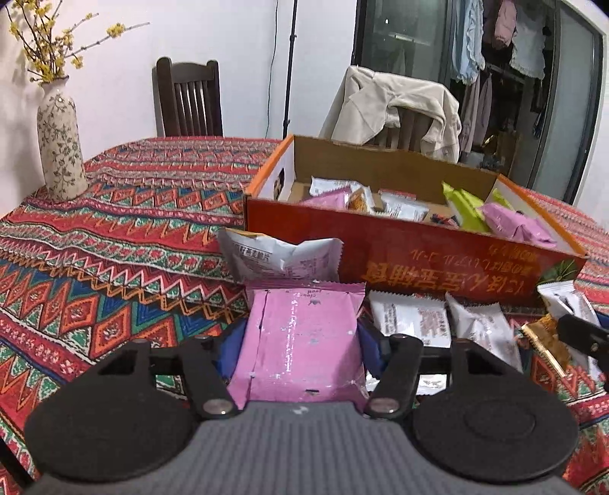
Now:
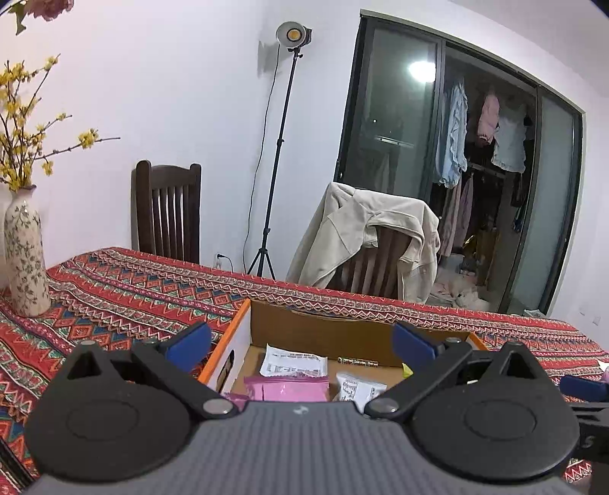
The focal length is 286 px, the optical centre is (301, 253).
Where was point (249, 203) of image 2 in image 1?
[267, 98]
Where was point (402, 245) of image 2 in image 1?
[424, 126]
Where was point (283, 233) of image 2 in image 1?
[303, 124]
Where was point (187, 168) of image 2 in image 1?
[204, 64]
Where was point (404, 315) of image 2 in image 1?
hidden
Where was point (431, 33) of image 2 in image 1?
out of view
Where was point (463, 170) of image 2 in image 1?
[481, 68]
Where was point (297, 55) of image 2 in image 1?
out of view
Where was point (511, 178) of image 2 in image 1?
[531, 84]
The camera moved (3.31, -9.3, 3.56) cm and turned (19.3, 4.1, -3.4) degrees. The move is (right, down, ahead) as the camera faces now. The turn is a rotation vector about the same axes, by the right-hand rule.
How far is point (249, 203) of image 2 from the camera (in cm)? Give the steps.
Same point in image 1: (267, 98)
Lens distortion: too large to triangulate
Depth ≈ 173.9 cm
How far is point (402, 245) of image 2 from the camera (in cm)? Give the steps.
Same point in image 1: (424, 126)
Lens distortion: too large to triangulate
Depth ≈ 112.0 cm
